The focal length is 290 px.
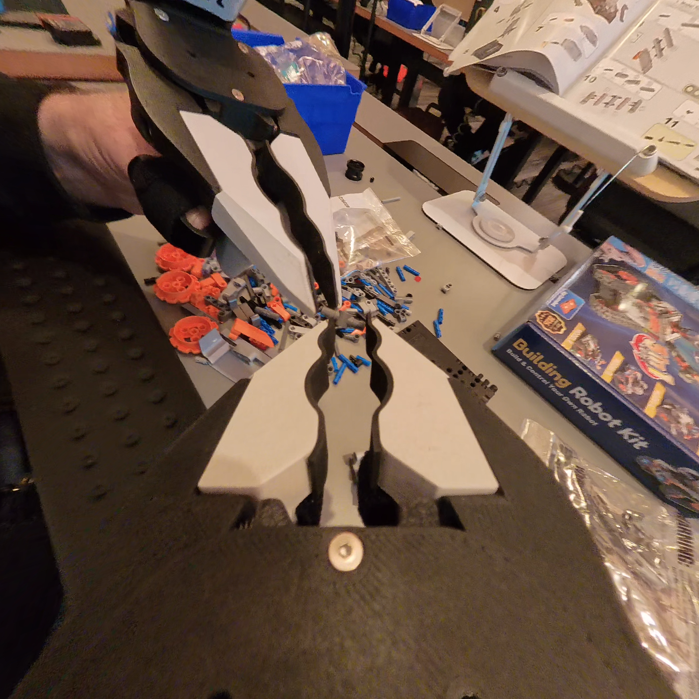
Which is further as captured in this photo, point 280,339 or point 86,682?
point 280,339

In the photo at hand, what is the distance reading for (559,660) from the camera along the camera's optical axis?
39mm

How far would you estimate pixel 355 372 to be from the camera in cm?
28.5

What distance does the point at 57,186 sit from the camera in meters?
0.192

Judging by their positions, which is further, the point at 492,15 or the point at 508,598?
the point at 492,15

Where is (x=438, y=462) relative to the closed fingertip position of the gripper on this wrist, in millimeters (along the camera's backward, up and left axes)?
(84, -41, -20)

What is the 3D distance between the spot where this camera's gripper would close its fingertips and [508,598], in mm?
122

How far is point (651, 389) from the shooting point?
275 mm

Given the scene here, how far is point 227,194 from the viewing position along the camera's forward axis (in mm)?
126

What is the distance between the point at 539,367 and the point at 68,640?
35.3cm

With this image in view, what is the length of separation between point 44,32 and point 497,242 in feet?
2.678

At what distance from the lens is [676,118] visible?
0.296m

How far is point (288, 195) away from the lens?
15.8cm

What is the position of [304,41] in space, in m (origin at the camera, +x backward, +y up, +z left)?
(-0.490, 0.515, 0.075)

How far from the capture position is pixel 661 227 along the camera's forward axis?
1.016 meters

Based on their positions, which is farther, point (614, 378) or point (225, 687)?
point (614, 378)

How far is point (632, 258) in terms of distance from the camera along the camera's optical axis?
1.383 feet

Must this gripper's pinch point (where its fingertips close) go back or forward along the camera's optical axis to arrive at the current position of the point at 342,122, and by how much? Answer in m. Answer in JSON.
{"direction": "forward", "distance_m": 0.337}

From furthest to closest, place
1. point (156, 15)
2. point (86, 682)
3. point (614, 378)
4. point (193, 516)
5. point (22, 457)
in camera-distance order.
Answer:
point (614, 378) > point (22, 457) > point (156, 15) > point (193, 516) > point (86, 682)

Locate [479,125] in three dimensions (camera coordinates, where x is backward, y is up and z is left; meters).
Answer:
(-2.076, 1.584, -0.921)

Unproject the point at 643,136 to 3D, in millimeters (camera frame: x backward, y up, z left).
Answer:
(-304, 221, -305)

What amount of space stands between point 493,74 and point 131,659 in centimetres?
55.8

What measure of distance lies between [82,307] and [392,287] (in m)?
0.301

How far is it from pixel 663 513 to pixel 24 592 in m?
0.414

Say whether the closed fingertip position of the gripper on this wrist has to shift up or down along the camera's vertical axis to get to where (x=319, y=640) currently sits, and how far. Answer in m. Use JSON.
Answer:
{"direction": "down", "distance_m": 0.055}

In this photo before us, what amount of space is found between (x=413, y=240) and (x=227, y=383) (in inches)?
13.05

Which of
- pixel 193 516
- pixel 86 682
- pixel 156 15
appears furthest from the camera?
pixel 156 15
